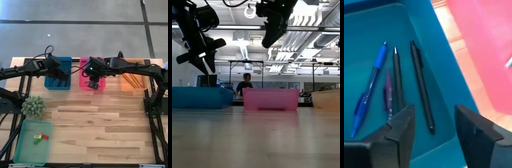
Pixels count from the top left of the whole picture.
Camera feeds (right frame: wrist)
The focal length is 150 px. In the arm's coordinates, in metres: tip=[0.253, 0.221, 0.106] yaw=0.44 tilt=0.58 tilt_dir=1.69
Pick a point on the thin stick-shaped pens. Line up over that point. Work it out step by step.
Thin stick-shaped pens: pixel (397, 76)
Going straight down, the gripper lands at: (414, 114)
Error right in the picture ~ -0.027 m
Error up in the picture ~ 0.056 m
Picture right, in the arm's axes = (cos(yaw), sin(yaw)) = (cos(0.44), sin(0.44)) = (0.905, 0.426)
Picture up, in the arm's axes = (-sin(yaw), cos(yaw)) = (-0.426, 0.905)
Move = error right * picture right + error up * picture up = -0.027 * (0.905, 0.426) + 0.056 * (-0.426, 0.905) = (-0.048, 0.039) m
Goal = tip + move = (0.253, 0.221) + (-0.048, 0.039) = (0.205, 0.260) m
Length of the move = sqrt((-0.048)**2 + 0.039**2) = 0.062 m
Lined up before the move (within 0.02 m)? 0.062 >= 0.02, so no
